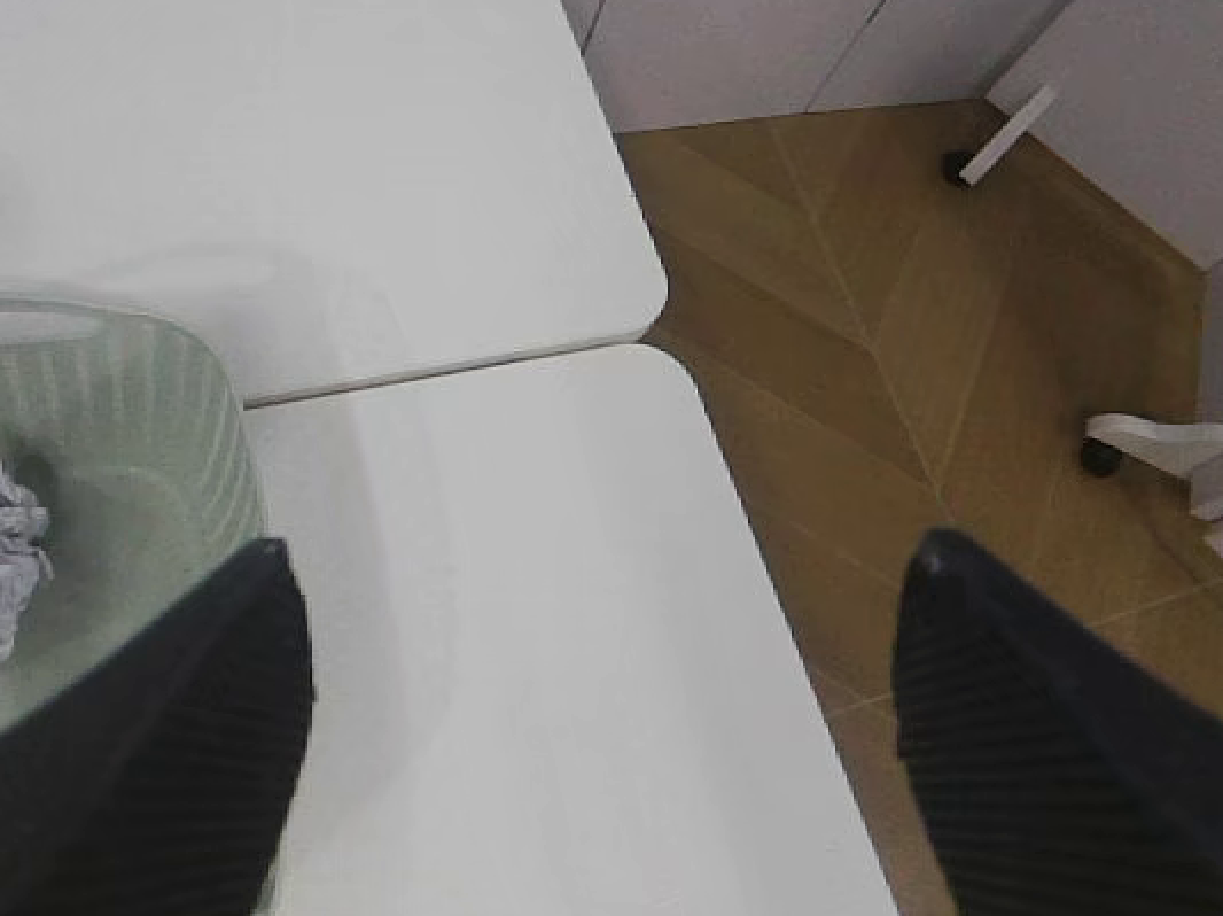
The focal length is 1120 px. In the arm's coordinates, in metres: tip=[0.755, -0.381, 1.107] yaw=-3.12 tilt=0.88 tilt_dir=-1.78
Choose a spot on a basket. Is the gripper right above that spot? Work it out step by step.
Basket: pixel (145, 421)
Going straight down, the gripper lands at: (345, 763)
Offset right in the picture ~ -0.082 m
Offset up in the picture ~ 0.115 m
Picture right, in the arm's axes = (cos(yaw), sin(yaw)) = (cos(-3.12), sin(-3.12)) = (-1.000, -0.022)
Picture up, in the arm's axes = (-sin(yaw), cos(yaw)) = (0.022, -1.000)
Move = offset right * picture right + offset up * picture up = -0.082 * (-1.000, -0.022) + 0.115 * (0.022, -1.000) = (0.085, -0.113) m
Goal = tip + move = (0.755, -0.381) + (0.085, -0.113) = (0.840, -0.494) m
Distance to move = sqrt(0.085**2 + (-0.113)**2) = 0.141 m
Lined up (within 0.02 m)? 0.141 >= 0.02, so no
